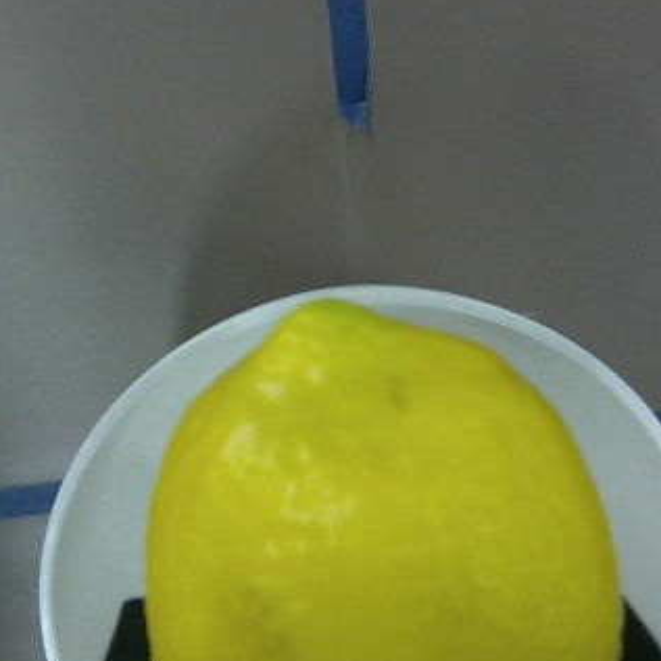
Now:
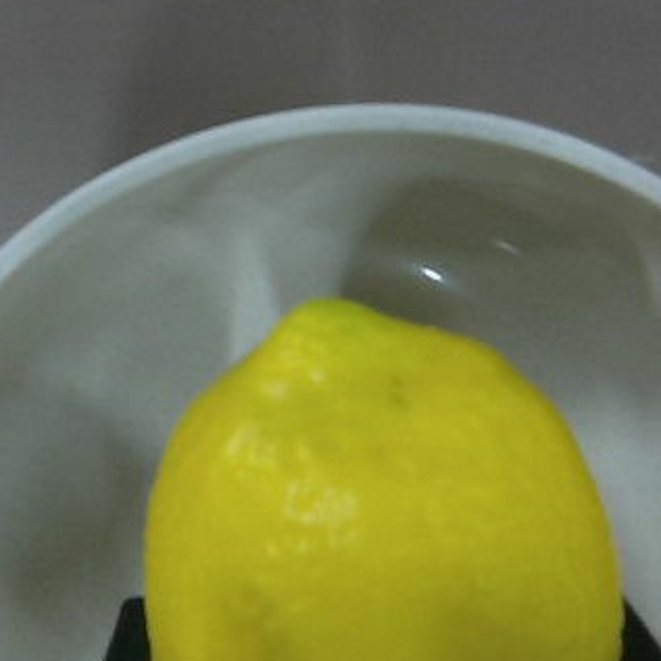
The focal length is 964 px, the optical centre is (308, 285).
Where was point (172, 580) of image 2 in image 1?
moved
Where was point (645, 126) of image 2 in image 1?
[568, 258]
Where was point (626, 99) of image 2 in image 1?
[553, 239]
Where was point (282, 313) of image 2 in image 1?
hidden
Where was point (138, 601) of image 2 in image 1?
on the gripper
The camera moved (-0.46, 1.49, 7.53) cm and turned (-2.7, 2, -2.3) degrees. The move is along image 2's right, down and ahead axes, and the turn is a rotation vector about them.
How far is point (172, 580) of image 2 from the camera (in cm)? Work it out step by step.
In image 1: it moved, so can't triangulate
Depth by eye ≈ 12.4 cm
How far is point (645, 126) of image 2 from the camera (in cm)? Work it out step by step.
In image 1: (568, 258)
Lens distortion: small
With the camera's turn undone = (568, 258) rotated by (2.7, -2, 2.3) degrees = (535, 223)
Disparity in x = 535 - 645 = -110 px
Pixels from centre = 535 - 308 = 227 px
Depth = (focal length · move right - pixels from centre · move ahead) / disparity = (964 · (-0.46) - 227 · 7.53) / (-110) = (-443.44 - 1709.31) / (-110) = -2152.75 / (-110) = 19.6 cm
